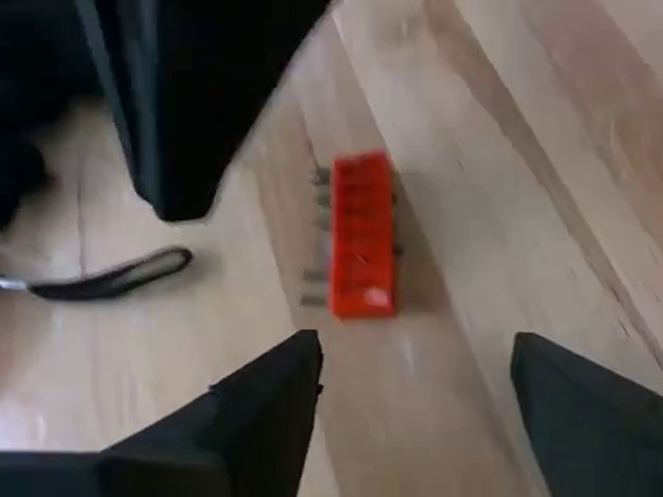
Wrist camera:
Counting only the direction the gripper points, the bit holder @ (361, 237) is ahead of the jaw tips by 0.033 meters.
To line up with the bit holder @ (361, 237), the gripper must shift left.
